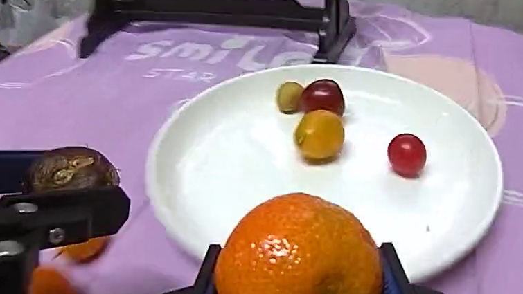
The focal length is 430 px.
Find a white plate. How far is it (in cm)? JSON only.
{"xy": [226, 153], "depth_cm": 34.3}
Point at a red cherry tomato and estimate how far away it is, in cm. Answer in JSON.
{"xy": [407, 150], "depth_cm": 30.6}
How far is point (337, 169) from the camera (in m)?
0.327
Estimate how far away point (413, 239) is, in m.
0.268
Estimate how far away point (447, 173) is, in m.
0.315
